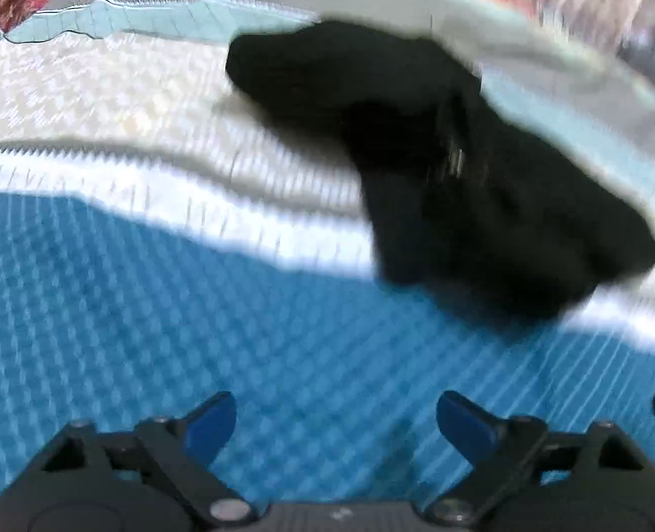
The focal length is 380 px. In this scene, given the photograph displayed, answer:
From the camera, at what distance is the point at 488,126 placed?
26.4 cm

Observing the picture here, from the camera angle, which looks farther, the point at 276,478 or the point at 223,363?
the point at 223,363

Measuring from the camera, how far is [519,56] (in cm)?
47.6

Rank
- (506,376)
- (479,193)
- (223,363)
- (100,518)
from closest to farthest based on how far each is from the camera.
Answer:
(100,518) → (223,363) → (506,376) → (479,193)

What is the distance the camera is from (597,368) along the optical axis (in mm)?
202

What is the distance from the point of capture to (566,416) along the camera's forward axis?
176 millimetres

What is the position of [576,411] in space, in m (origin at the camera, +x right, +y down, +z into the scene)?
(0.152, 0.085, 0.180)

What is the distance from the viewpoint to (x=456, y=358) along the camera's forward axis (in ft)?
0.609

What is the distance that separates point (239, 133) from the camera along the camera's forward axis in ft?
0.878

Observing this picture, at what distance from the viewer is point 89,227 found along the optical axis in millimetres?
184

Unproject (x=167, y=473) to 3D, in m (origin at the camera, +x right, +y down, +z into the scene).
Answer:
(-0.034, 0.042, 0.064)

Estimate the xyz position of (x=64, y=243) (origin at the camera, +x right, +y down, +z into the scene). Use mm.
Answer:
(-148, -17, 175)

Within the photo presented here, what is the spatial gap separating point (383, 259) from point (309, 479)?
0.130 metres

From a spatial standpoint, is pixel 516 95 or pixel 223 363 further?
pixel 516 95

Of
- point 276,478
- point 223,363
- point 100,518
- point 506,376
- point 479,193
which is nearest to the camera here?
point 100,518

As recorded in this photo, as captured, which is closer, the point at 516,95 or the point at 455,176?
the point at 455,176

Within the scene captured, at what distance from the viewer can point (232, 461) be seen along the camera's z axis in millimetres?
132

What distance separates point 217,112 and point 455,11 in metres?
0.457

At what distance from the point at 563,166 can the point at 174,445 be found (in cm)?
31.2

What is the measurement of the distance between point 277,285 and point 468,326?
10.8 centimetres

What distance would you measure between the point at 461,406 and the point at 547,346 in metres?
0.139

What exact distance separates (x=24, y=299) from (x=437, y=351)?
0.223m

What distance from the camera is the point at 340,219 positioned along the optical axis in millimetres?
234
